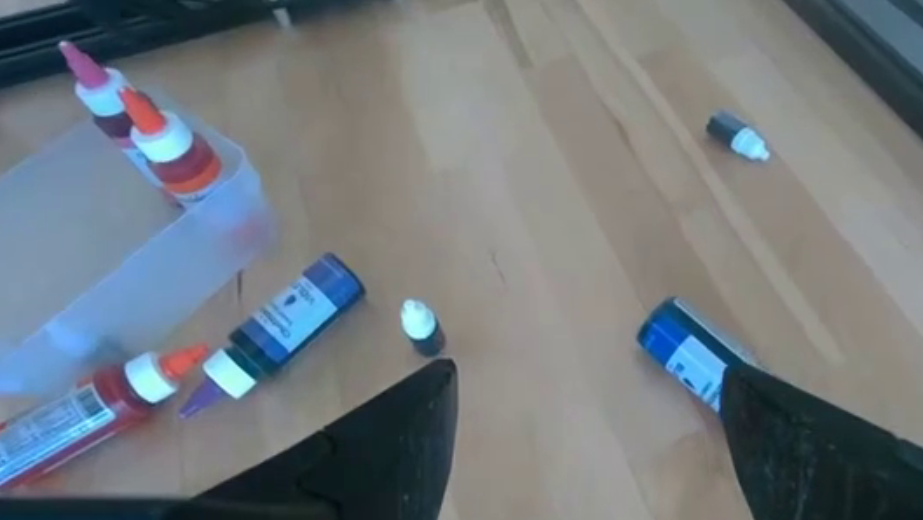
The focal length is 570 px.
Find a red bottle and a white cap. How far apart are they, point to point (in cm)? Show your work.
Red bottle: at (28, 444), depth ~ 29.9 cm
White cap: at (222, 370), depth ~ 31.3 cm
Difference in the image plane ~ 10.3 cm
Depth difference = 31.3 - 29.9 = 1.4 cm
Total distance = sqrt(difference in the image plane**2 + depth difference**2) = sqrt(10.3**2 + 1.4**2) = 10.4 cm
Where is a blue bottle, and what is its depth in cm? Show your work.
Location: (684, 344)
Edge pixels: (672, 375), (712, 326)
Size in pixels = sqrt((712 - 672)**2 + (375 - 326)**2) = 63 px
Real size ~ 3.3 cm
Distance from the camera = focal length * real size / size in pixels = 570 * 3.3 / 63 = 29.9 cm
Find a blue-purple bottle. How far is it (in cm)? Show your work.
Location: (288, 321)
Edge pixels: (182, 416), (348, 269)
Size in pixels = sqrt((348 - 182)**2 + (416 - 269)**2) = 222 px
Real size ~ 12.2 cm
Distance from the camera = focal length * real size / size in pixels = 570 * 12.2 / 222 = 31.3 cm
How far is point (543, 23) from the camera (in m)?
0.49
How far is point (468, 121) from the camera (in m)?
0.44
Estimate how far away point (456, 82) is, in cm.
46.3
